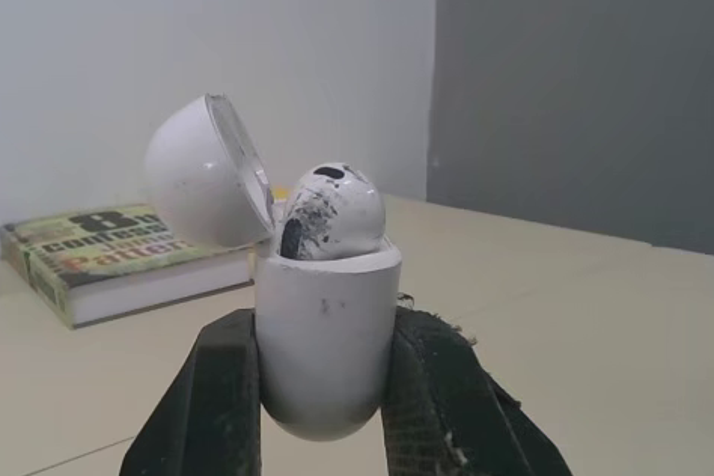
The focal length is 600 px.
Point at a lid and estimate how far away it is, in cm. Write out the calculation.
Pixel: (211, 195)
Opposite edges: (173, 115), (238, 246)
Size in the image = sqrt((238 - 173)^2 + (246 - 115)^2) = 146 px
Physical size: about 1.9 cm
Distance = focal length * physical size / size in the image = 600 * 1.9 / 146 = 7.8 cm
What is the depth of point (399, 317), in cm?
8.6
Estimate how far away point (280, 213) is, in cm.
8.1
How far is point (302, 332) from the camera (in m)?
0.08
